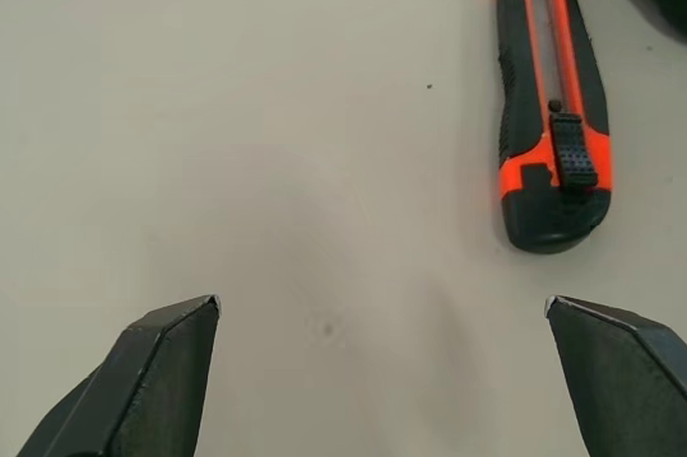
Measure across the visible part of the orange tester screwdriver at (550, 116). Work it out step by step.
Physical size ≈ 3.7 cm
Opposite edges: (502, 117), (607, 115)
Size in the image = √((607 − 502)² + (117 − 115)²) = 105 px
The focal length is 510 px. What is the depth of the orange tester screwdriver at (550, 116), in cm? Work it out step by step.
Distance from the camera = focal length × physical size ÷ size in the image = 510 × 3.7 ÷ 105 = 18.0 cm
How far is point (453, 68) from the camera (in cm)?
19.6
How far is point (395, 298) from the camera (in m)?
0.168
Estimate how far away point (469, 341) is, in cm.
16.4
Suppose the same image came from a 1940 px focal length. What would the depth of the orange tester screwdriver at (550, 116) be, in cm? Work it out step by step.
Distance from the camera = focal length × physical size ÷ size in the image = 1940 × 3.7 ÷ 105 = 68.4 cm
